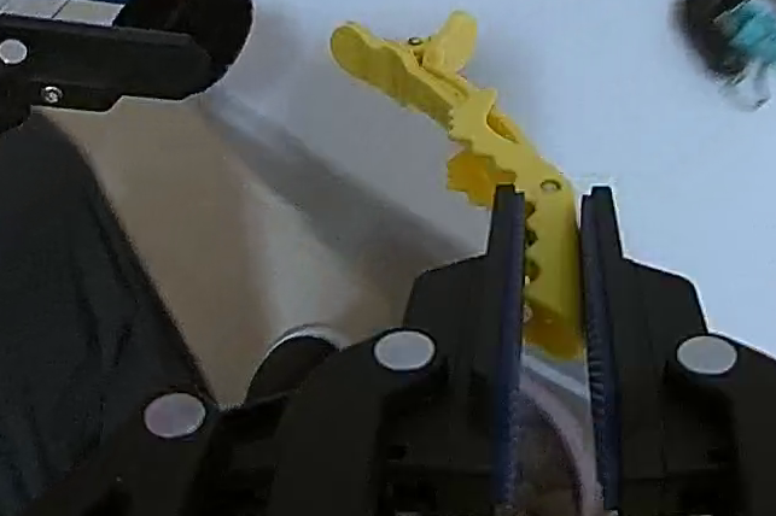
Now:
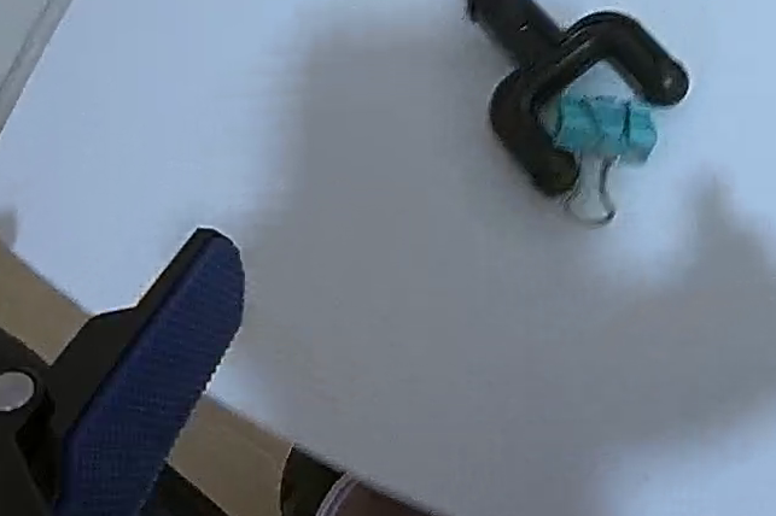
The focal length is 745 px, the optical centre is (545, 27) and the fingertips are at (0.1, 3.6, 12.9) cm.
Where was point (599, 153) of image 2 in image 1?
[763, 54]
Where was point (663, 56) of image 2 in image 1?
out of view
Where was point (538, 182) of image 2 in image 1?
[713, 65]
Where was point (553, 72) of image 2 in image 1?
out of view
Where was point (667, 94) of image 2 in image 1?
out of view
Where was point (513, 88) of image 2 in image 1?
out of view
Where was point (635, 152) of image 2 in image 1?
out of view
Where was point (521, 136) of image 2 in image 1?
[707, 28]
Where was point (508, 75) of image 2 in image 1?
out of view
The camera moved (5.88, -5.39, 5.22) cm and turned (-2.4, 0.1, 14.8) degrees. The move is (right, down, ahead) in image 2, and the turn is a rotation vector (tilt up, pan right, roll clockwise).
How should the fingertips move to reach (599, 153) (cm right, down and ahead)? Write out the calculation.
Match in image 1: (763, 54)
Lens distortion: small
With the camera's turn undone = (763, 54) rotated by (2.4, -0.1, -14.8) degrees = (757, -33)
Disparity in y = -33 − 153 = -186 px
Pixels from centre = -33 − 27 = -60 px
Depth = (focal length × move down − pixels from centre × move ahead) / disparity = (745 × (-5.39) − (-60) × 5.22) / (-186) = (-4015.55 − (-313.2)) / (-186) = -3702.35 / (-186) = 19.9 cm
Right of the camera = (x − centre x) × depth / focal length = (599 − 545) × 19.9 / 745 = 1.4 cm
Down from the camera = (y − centre y) × depth / focal length = (153 − 27) × 19.9 / 745 = 3.4 cm
Offset = (right, down, depth) − fingertips = (1.4, 3.4, 19.9) − (0.1, 3.6, 12.9) = (1.3, -0.2, 7.0) cm
Between the fingers? no
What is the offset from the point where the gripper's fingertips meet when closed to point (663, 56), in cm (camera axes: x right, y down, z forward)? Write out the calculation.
Match in image 1: out of view, so can't triangulate
Depth ≈ 19.7 cm
Right of the camera = (x − centre x) × depth / focal length = (663 − 545) × 19.7 / 745 = 3.1 cm
Down from the camera = (y − centre y) × depth / focal length = (56 − 27) × 19.7 / 745 = 0.8 cm
Offset = (right, down, depth) − fingertips = (3.1, 0.8, 19.7) − (0.1, 3.6, 12.9) = (3.0, -2.8, 6.8) cm
Between the fingers? no
